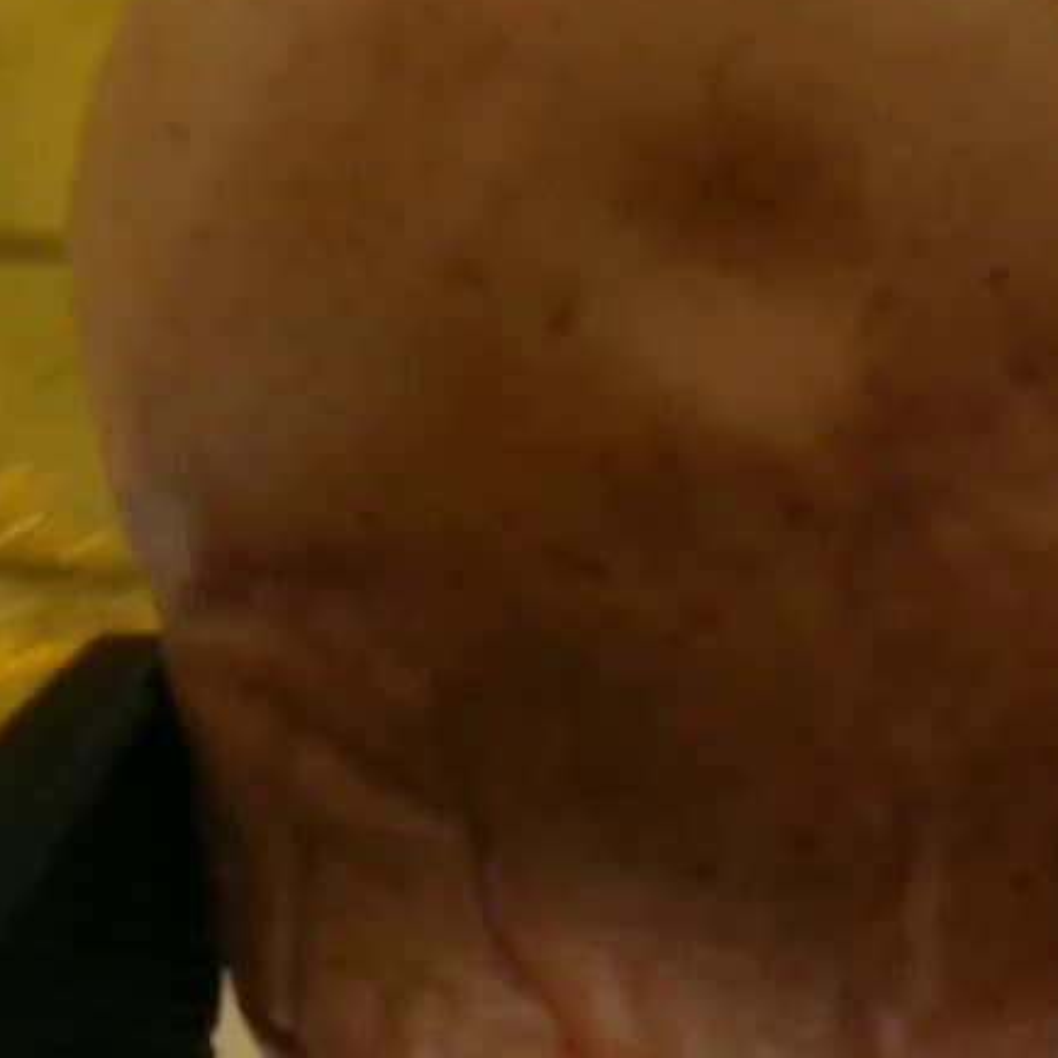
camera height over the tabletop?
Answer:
23.6 cm
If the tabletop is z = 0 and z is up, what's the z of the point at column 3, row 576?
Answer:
0.0 cm
